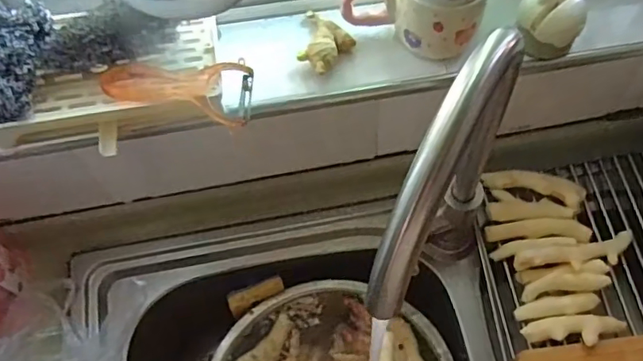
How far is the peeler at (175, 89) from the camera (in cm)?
49.4
